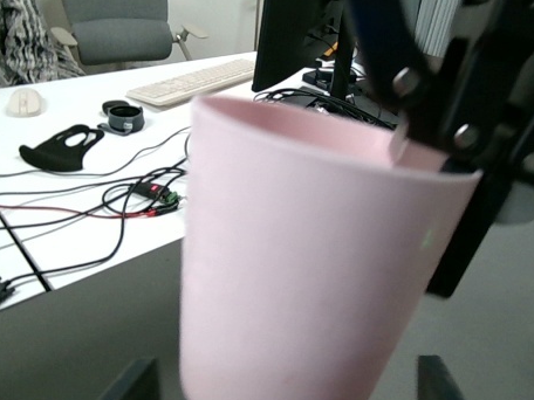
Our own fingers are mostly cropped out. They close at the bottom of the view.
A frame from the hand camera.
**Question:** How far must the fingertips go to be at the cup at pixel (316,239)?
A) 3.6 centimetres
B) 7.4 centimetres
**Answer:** B

